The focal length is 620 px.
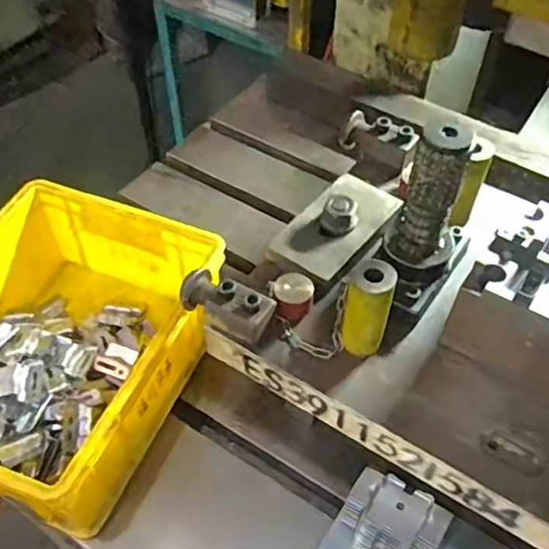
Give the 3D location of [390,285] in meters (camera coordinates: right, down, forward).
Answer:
(0.100, 0.011, 0.537)

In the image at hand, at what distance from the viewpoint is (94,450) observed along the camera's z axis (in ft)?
1.769

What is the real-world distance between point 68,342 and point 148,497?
20.1 centimetres

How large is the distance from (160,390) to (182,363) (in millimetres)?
43

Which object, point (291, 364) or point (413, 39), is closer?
point (413, 39)

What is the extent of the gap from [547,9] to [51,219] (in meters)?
0.620

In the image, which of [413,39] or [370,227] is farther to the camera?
[370,227]

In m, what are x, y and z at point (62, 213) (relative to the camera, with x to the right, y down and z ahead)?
(-0.267, -0.074, 0.800)

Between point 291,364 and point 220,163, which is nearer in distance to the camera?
point 291,364

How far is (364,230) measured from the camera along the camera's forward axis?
2.223 feet

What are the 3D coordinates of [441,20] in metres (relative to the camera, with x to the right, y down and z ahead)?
(0.092, -0.137, 0.359)

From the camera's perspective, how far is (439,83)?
3.439 feet

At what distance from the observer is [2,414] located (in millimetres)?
622

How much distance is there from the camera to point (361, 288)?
537 mm

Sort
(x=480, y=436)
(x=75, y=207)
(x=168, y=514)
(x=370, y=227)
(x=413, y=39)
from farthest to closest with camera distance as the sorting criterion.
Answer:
(x=75, y=207) > (x=370, y=227) > (x=168, y=514) > (x=480, y=436) > (x=413, y=39)

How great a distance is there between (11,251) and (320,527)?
0.479 m

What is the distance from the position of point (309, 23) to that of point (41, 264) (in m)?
0.774

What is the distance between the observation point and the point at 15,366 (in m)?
0.651

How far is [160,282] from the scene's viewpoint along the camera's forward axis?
2.499 feet

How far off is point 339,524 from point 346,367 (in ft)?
0.543

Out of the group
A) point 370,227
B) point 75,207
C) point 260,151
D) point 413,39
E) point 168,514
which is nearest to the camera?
point 413,39

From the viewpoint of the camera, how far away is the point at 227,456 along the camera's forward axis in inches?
25.76

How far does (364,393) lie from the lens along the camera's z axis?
569 mm
